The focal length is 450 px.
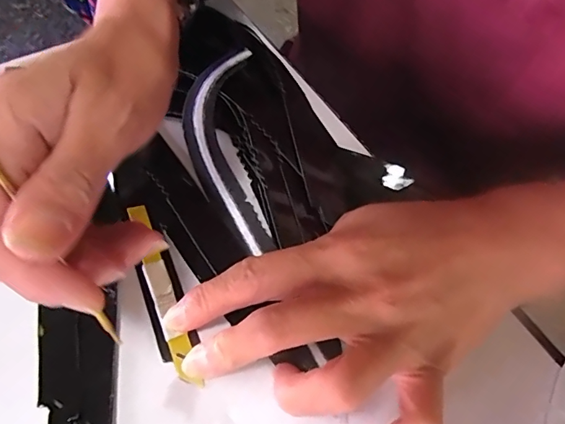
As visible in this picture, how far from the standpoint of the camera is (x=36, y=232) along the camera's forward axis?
5.21 inches

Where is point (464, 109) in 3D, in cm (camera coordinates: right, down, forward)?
(11.4, -6.4, 28.3)

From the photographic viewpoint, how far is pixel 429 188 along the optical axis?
1.064 ft

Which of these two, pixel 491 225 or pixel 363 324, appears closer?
pixel 363 324

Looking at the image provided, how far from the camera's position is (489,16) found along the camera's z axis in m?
0.24

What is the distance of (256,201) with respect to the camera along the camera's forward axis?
24.3cm

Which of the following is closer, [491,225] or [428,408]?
[428,408]

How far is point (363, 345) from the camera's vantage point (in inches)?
6.62

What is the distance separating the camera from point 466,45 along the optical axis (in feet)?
0.85

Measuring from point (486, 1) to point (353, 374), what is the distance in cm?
20.1

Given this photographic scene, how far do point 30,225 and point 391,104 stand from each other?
0.835ft

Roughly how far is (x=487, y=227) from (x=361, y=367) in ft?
0.27

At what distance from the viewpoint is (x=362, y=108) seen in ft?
1.11

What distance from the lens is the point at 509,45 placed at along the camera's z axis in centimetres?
24.3

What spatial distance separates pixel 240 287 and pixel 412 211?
8.3 cm

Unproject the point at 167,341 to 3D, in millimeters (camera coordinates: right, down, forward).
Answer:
(-51, 58, 202)

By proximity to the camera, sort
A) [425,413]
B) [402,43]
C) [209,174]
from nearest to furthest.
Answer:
[425,413], [209,174], [402,43]

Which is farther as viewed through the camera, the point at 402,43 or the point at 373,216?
the point at 402,43

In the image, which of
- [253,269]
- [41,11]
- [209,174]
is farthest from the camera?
[41,11]

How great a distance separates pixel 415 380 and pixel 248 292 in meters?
0.07

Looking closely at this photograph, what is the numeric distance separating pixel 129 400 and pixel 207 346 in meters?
0.04

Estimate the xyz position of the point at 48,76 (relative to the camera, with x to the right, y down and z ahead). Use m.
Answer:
(-0.078, -0.045, 0.151)

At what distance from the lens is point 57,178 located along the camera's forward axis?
0.14 meters
